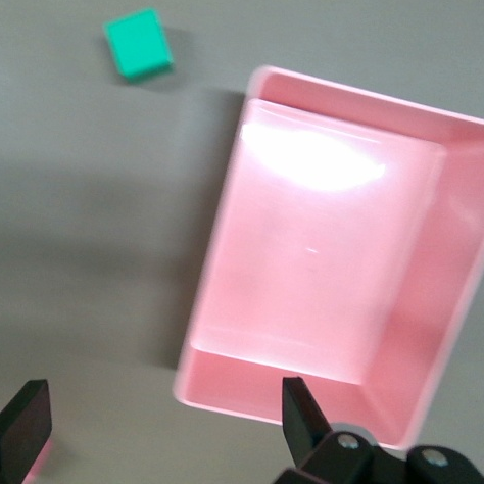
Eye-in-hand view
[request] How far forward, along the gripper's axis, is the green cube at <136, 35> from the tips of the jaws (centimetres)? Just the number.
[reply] 23.0
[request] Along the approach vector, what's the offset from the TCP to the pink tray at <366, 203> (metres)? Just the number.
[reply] 0.287
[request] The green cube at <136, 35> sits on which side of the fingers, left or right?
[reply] left
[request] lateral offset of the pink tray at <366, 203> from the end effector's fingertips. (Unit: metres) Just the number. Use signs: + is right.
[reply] +0.209
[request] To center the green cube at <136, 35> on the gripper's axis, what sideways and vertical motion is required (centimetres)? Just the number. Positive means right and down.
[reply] [-3.9, -22.6]
